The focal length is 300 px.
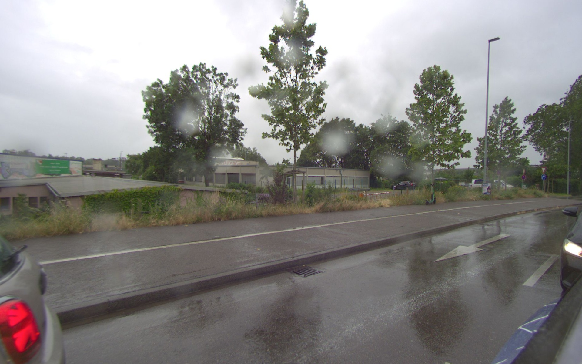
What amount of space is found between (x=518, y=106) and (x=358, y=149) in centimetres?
4493

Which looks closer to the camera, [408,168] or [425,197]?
[425,197]

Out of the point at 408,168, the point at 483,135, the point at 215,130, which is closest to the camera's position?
the point at 483,135

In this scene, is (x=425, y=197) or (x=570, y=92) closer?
(x=425, y=197)

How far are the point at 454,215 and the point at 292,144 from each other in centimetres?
731

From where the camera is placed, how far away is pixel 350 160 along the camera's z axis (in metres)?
72.2

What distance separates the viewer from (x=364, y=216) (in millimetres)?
10788

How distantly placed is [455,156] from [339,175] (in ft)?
134

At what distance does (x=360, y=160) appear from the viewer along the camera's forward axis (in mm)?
70162

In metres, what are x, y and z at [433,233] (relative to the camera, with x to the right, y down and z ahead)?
(4.36, 1.56, 8.96)

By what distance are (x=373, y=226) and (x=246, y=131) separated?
30.0 m

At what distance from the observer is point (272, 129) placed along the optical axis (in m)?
12.2

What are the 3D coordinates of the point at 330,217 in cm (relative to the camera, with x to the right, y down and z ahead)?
(149, 128, 1023)

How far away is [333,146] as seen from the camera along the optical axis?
73510mm

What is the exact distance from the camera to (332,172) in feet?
191

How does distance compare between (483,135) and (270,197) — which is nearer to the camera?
(270,197)

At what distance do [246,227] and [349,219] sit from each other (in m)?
3.74

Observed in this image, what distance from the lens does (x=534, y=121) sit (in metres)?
52.3

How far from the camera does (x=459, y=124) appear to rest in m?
19.6

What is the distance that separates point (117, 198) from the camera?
56.8ft

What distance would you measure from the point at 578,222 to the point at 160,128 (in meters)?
37.0

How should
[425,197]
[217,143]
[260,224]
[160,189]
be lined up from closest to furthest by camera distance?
1. [260,224]
2. [425,197]
3. [160,189]
4. [217,143]

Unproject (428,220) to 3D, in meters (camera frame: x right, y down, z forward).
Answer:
(4.89, 1.41, 10.39)
